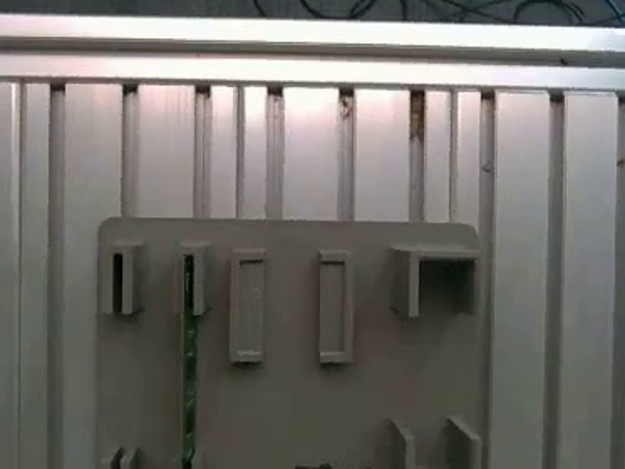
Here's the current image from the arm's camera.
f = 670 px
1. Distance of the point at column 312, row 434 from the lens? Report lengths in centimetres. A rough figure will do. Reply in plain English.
Relative to the camera, the point at column 312, row 434 sits at a depth of 36 cm.
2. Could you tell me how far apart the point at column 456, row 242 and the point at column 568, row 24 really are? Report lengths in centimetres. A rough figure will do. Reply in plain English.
The estimated distance from the point at column 568, row 24 to the point at column 456, row 242 is 103 cm.
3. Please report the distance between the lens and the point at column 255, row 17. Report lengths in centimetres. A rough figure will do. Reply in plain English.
The depth at the point at column 255, row 17 is 119 cm.
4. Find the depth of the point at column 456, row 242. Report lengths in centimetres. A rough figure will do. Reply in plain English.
The camera is separated from the point at column 456, row 242 by 37 cm.
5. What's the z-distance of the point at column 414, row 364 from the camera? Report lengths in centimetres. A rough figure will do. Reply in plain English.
The photo places the point at column 414, row 364 at a depth of 37 cm.
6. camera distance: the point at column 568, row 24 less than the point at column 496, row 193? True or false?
false
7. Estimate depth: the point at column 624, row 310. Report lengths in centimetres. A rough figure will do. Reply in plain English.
The photo places the point at column 624, row 310 at a depth of 38 cm.
